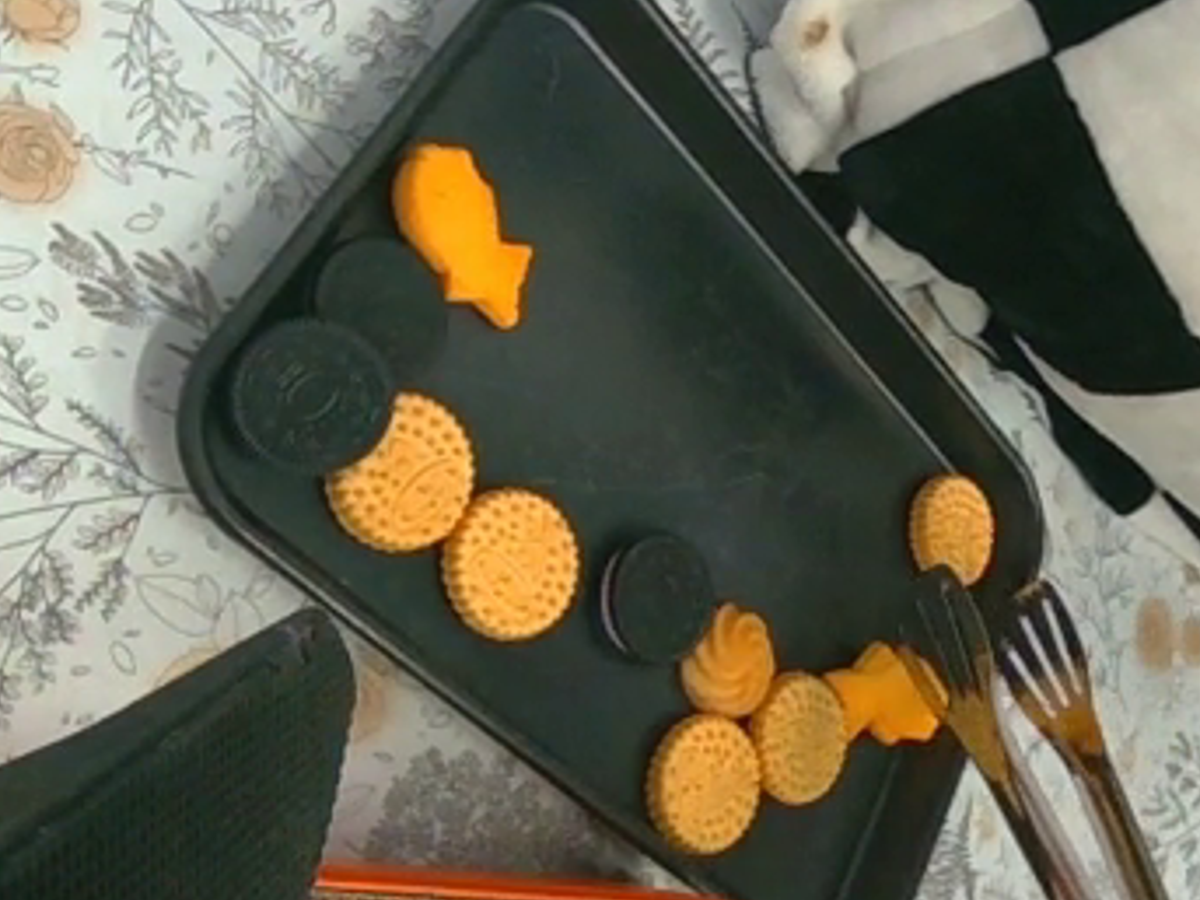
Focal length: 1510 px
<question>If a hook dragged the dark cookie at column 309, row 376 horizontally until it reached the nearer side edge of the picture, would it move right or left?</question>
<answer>Left</answer>
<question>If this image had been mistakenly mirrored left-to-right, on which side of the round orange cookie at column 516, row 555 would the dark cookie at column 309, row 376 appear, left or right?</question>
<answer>Right</answer>
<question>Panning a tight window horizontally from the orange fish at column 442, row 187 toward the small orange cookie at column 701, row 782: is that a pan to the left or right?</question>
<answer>Right</answer>
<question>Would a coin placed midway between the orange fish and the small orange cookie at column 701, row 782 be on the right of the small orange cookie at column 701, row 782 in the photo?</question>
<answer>No</answer>
